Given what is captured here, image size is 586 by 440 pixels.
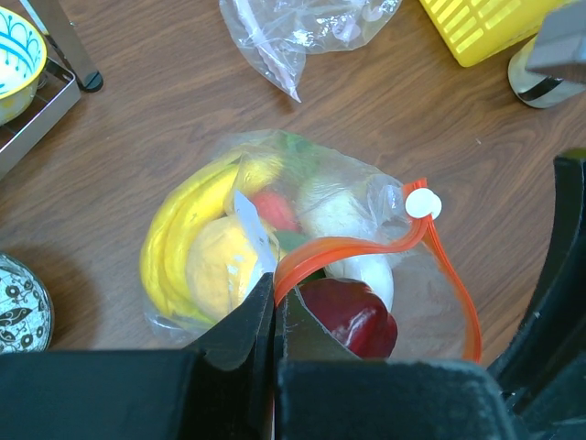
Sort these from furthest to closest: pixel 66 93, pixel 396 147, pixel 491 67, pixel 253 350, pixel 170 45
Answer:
pixel 491 67, pixel 396 147, pixel 170 45, pixel 66 93, pixel 253 350

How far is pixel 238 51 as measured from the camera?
1.235 ft

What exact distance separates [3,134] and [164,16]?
192 mm

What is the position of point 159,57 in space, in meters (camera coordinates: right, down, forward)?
(-0.140, -0.166, 0.355)

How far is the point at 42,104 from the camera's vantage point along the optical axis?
0.943ft

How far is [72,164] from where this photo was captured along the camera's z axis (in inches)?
12.61

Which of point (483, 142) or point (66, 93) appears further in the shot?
point (483, 142)

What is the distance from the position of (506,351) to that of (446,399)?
0.184 metres

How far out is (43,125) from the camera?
0.959ft

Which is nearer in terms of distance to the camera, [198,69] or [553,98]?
[198,69]

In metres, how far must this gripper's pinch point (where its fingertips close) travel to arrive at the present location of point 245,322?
0.055

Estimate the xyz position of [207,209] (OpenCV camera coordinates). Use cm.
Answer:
(-6.6, -1.0, 25.7)

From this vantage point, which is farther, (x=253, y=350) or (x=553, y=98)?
(x=553, y=98)

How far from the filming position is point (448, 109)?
427mm

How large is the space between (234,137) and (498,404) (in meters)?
0.353

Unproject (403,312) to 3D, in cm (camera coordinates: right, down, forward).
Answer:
(10.8, 9.3, 37.0)

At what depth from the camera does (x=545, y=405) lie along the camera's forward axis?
0.151 m

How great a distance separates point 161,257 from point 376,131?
26.9 cm

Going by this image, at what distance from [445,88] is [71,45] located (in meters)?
0.390

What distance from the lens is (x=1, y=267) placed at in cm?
26.8

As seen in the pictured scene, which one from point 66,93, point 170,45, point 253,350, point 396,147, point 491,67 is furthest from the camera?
point 491,67

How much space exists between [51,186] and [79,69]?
105mm

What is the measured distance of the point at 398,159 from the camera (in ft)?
1.311

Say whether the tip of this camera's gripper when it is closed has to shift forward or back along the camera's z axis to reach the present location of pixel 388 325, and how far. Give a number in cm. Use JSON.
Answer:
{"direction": "forward", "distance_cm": 5.2}

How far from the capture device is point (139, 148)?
33.6 centimetres

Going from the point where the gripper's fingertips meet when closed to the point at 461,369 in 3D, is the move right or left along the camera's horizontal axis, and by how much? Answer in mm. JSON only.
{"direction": "right", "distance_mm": 23}

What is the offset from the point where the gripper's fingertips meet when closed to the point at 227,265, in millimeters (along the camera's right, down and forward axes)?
(-34, 1, 64)
